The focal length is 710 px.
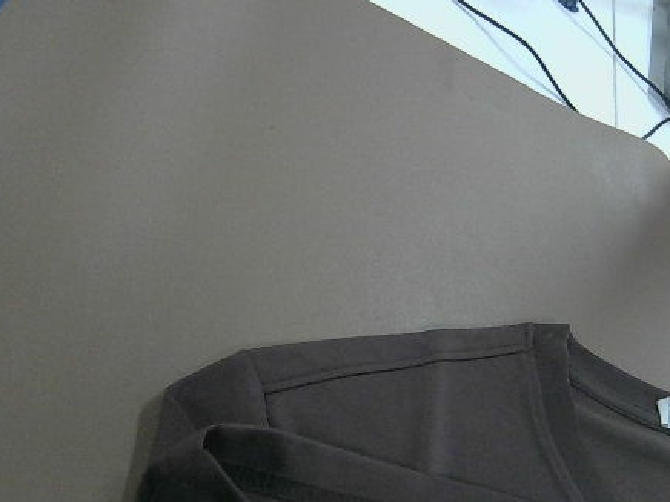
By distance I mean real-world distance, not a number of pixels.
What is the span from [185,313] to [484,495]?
0.439ft

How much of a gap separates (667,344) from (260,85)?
0.24 metres

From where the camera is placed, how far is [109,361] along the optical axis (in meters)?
0.25

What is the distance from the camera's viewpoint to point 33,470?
22.1cm

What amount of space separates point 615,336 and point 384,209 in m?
0.13

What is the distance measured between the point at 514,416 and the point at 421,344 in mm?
50

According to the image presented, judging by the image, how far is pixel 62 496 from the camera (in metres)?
0.22

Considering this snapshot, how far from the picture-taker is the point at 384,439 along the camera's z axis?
0.27 metres

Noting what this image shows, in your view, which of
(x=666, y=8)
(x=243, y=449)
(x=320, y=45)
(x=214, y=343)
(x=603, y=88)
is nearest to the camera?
(x=243, y=449)

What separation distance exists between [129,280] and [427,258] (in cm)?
13.0

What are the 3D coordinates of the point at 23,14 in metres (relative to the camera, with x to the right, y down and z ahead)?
(-0.125, -0.095, 0.305)

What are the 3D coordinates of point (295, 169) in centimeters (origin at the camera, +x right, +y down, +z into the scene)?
(-1.7, -3.6, 32.0)

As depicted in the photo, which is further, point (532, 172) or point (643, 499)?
point (532, 172)

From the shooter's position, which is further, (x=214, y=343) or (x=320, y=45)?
(x=320, y=45)

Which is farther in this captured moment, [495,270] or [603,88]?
[603,88]

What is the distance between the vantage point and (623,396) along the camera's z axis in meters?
0.33

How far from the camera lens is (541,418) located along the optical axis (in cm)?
30.1

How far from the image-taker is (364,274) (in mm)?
306

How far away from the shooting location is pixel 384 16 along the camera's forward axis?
398 millimetres

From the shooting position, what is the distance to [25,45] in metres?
0.30

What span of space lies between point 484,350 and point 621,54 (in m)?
0.50

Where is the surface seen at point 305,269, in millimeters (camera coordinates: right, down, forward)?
(-12, 8, 295)

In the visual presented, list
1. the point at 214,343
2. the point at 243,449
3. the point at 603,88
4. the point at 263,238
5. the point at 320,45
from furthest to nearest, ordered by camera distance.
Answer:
1. the point at 603,88
2. the point at 320,45
3. the point at 263,238
4. the point at 214,343
5. the point at 243,449
